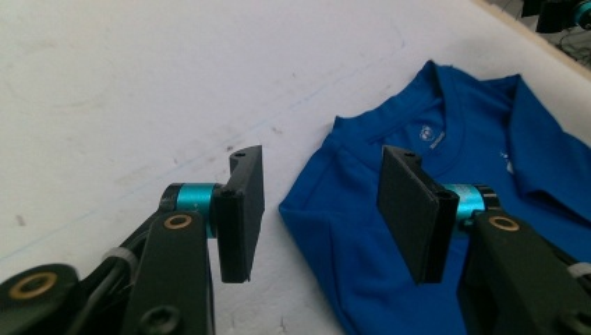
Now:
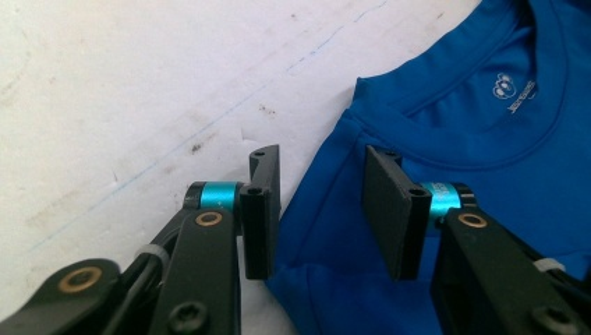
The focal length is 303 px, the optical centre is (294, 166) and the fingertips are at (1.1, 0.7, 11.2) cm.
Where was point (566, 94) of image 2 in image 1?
[463, 142]
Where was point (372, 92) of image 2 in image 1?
[346, 125]
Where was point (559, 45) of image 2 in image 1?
[459, 112]
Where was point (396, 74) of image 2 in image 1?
[360, 118]
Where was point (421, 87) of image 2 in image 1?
[375, 127]
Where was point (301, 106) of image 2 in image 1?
[299, 131]
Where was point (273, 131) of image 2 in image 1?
[281, 144]
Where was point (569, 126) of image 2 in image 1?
[465, 161]
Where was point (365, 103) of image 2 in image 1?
[342, 131]
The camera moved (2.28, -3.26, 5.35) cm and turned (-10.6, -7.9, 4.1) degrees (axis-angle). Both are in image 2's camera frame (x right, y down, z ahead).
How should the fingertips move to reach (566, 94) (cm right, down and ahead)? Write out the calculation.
Same point in image 1: (463, 142)
Lens distortion: small
Corrected for the turn = (463, 142) rotated by (10.6, 7.9, -4.1) degrees = (526, 63)
Disparity in x = 526 - 566 = -40 px
Pixels from centre = 526 - 294 = 232 px
Depth = (focal length × move right - pixels from centre × move ahead) / disparity = (303 × 2.28 - 232 × 5.35) / (-40) = (690.84 - 1241.2) / (-40) = -550.36 / (-40) = 13.8 cm
Right of the camera ≈ 12.6 cm
Down from the camera ≈ -3.3 cm
Offset = (right, down, depth) - fingertips = (12.6, -3.3, 13.8) - (1.1, 0.7, 11.2) = (11.5, -4.0, 2.6) cm
Between the fingers? no
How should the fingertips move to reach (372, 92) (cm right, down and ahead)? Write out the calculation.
Same point in image 1: (346, 125)
Lens distortion: small
Corrected for the turn = (346, 125) rotated by (10.6, 7.9, -4.1) degrees = (388, 58)
Disparity in y = 58 - 92 = -34 px
Pixels from centre = 58 - 166 = -108 px
Depth = (focal length × move down - pixels from centre × move ahead) / disparity = (303 × (-3.26) - (-108) × 5.35) / (-34) = (-987.78 - (-577.8)) / (-34) = -409.98 / (-34) = 12.1 cm
Right of the camera = (x - centre x) × depth / focal length = (372 - 294) × 12.1 / 303 = 3.1 cm
Down from the camera = (y - centre y) × depth / focal length = (92 - 166) × 12.1 / 303 = -3.0 cm
Offset = (right, down, depth) - fingertips = (3.1, -3.0, 12.1) - (1.1, 0.7, 11.2) = (2.0, -3.7, 0.9) cm
Between the fingers? no
